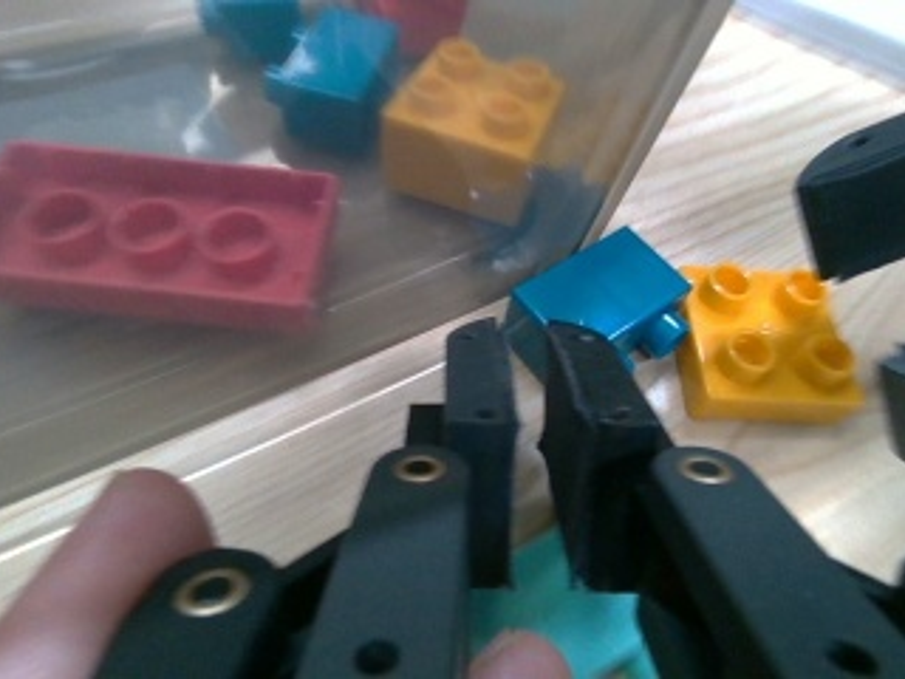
the orange brick seen at (767, 360) how wide -> Just about 0.03 m.
